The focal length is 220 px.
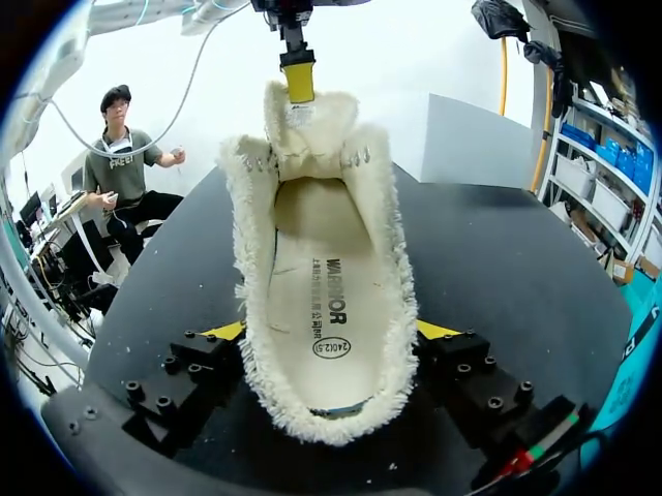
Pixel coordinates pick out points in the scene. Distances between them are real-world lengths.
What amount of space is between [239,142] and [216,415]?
14.5 centimetres

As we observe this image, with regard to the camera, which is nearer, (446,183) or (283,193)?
(283,193)

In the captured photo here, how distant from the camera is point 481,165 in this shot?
297 mm

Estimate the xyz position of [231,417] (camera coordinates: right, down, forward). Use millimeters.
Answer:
(-52, 89, 77)

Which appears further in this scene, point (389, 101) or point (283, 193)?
point (389, 101)

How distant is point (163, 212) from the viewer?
3.336ft

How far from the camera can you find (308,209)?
16.6cm

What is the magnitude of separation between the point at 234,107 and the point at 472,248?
1.494m

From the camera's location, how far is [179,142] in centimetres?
115.0

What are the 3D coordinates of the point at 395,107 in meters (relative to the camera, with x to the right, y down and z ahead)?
(0.114, -0.251, 0.325)

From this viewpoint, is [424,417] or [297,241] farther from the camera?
[297,241]

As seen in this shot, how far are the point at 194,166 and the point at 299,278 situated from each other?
1.655 metres

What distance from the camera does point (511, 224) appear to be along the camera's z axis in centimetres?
21.8

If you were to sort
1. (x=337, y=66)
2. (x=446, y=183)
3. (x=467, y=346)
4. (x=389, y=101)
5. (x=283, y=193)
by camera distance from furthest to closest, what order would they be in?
(x=337, y=66) > (x=389, y=101) > (x=446, y=183) > (x=283, y=193) > (x=467, y=346)

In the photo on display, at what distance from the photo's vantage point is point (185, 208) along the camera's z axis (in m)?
0.268

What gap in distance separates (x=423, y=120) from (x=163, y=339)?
0.380m

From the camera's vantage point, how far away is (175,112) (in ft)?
3.253

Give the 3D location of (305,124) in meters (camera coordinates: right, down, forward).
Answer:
(-0.021, -0.096, 0.152)

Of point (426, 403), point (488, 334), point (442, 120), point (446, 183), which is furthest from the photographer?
point (446, 183)

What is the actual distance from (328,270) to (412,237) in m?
0.106

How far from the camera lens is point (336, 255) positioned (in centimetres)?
14.0

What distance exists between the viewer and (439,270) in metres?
0.163

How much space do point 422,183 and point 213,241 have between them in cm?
29.5
